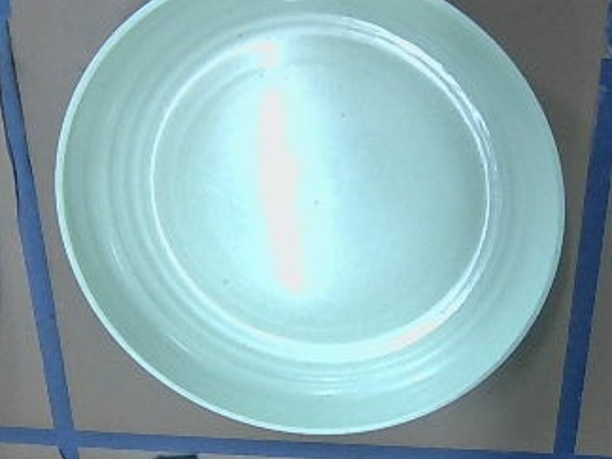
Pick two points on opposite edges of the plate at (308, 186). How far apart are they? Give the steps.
True span ≈ 19.5 cm
Edges: (57, 196), (561, 196)
Span in pixels = 561 − 57 = 504 px
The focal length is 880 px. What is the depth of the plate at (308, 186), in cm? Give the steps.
Depth = focal length × true span ÷ span in pixels = 880 × 19.5 ÷ 504 = 34.0 cm
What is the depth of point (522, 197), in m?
0.345
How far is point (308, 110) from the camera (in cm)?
34.4
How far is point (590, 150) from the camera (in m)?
0.351
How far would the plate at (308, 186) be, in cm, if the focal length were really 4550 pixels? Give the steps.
Depth = focal length × true span ÷ span in pixels = 4550 × 19.5 ÷ 504 = 176.0 cm
